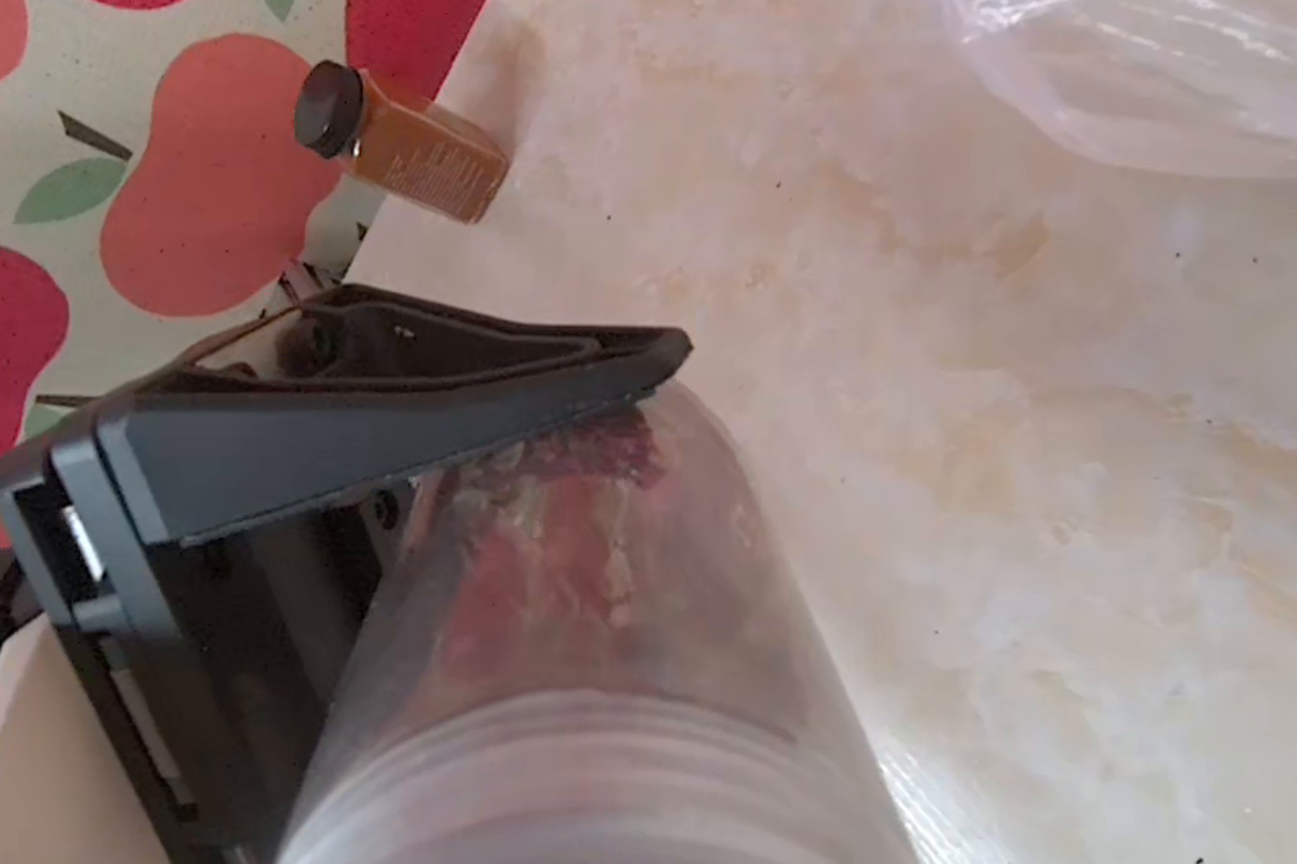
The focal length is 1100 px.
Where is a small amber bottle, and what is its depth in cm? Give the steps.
Pixel: (366, 123)
Opposite edges: (300, 93), (495, 190)
Size in the image = sqrt((495 - 300)^2 + (190 - 93)^2) = 218 px
Real size: about 11.2 cm
Distance = focal length * real size / size in the image = 1100 * 11.2 / 218 = 56.5 cm
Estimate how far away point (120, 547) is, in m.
0.158
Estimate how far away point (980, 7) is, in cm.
16.4
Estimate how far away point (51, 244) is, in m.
0.666
